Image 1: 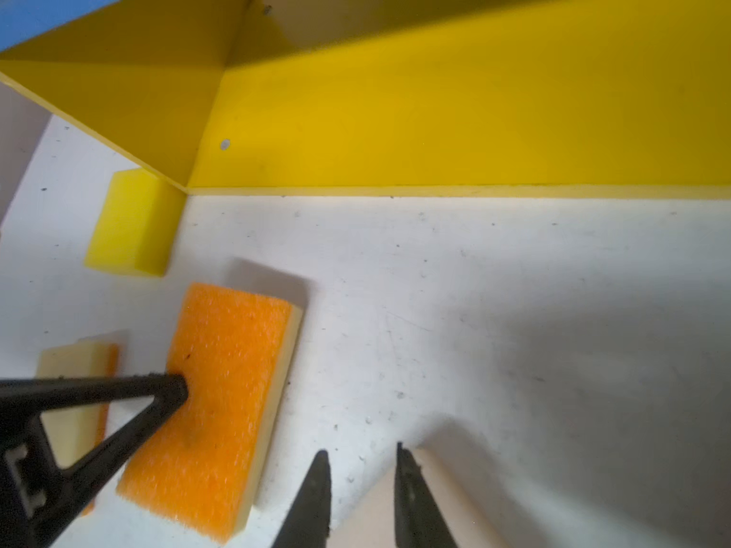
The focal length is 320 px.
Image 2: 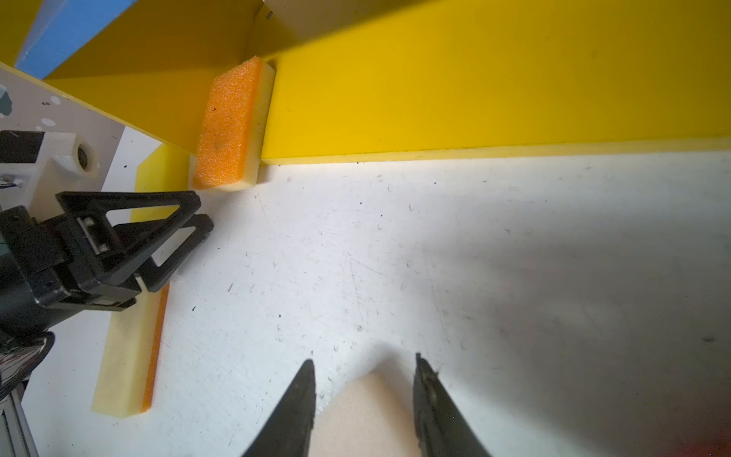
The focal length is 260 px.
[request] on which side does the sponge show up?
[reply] left
